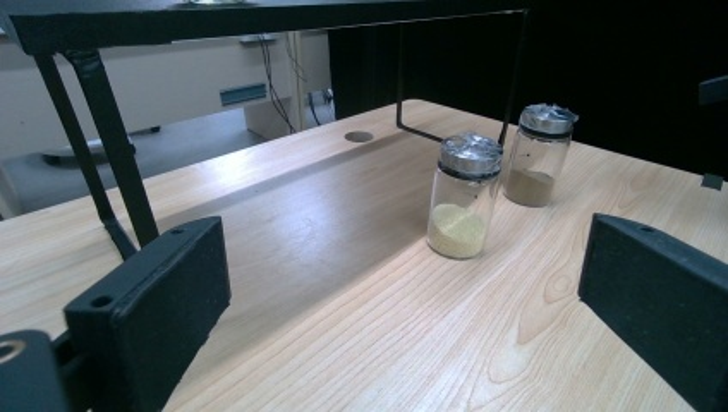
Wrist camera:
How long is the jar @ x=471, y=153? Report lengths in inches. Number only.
5.2

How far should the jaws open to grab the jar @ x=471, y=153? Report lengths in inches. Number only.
2.4

